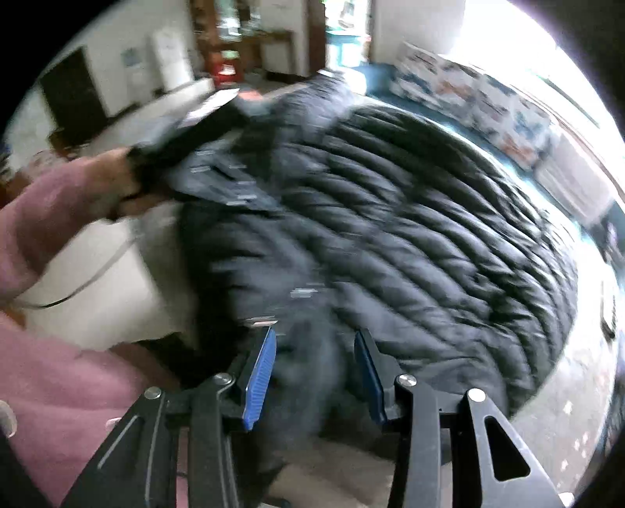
* **distance camera to pixel (148, 229):** 0.280 m
* **d(the jacket near (409, 234), pixel (148, 229)):** 0.337 m
* **lens-to-jacket near (409, 234) distance:** 0.241 m
